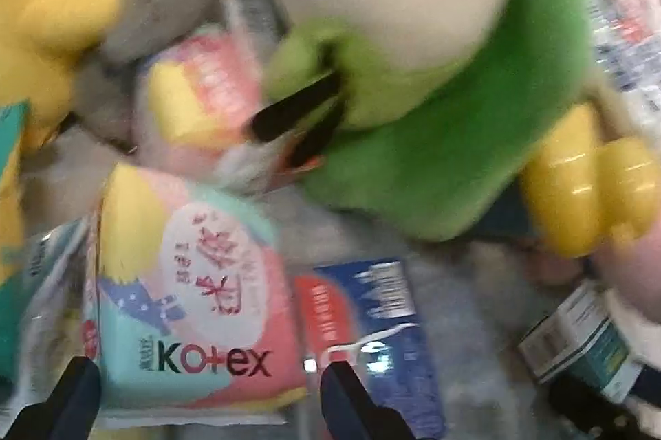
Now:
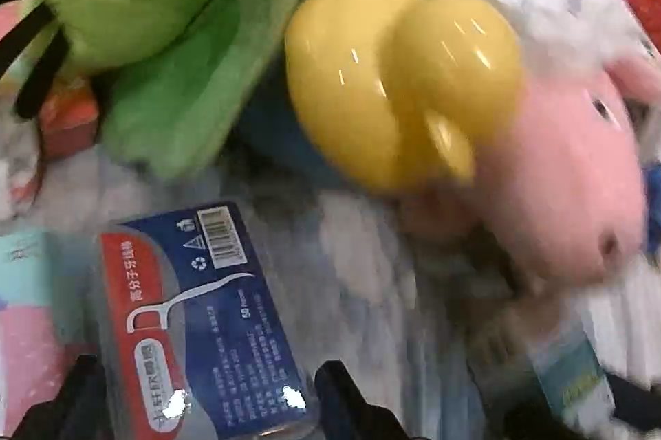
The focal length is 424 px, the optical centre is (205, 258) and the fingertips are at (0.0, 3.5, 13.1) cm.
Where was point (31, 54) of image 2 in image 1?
[317, 113]
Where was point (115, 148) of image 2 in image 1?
[326, 194]
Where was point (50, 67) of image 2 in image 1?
[327, 127]
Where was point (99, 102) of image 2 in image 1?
[323, 154]
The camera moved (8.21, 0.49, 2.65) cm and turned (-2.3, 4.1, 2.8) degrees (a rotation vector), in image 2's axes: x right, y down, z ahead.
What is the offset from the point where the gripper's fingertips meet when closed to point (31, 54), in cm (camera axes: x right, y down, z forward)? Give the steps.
Same point in image 1: (317, 113)
Lens distortion: too large to triangulate
Estimated depth: about 11.7 cm
Right of the camera: about -5.6 cm
Down from the camera: about -6.6 cm
Offset = (right, down, depth) - fingertips = (-5.6, -6.6, 11.7) - (0.0, 3.5, 13.1) = (-5.6, -10.1, -1.4) cm
If I closed now, would that point be between the fingertips? no
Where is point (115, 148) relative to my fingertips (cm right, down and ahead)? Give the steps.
Same point in image 1: (326, 194)
Lens distortion: small
Corrected for the turn = (326, 194) rotated by (2.3, -4.1, -2.8) degrees = (291, 173)
Shift in x = 291 - 115 = 176 px
Pixels from centre = 291 - 205 = 86 px
Depth = (focal length * move right - pixels from centre * move ahead) / shift = (424 * 8.21 - 86 * 2.65) / 176 = (3481.04 - 227.9) / 176 = 3253.14 / 176 = 18.5 cm
Right of the camera: about -4.1 cm
Down from the camera: about -5.0 cm
Offset = (right, down, depth) - fingertips = (-4.1, -5.0, 18.5) - (0.0, 3.5, 13.1) = (-4.1, -8.5, 5.4) cm
If I closed now, would that point be between the fingertips? no
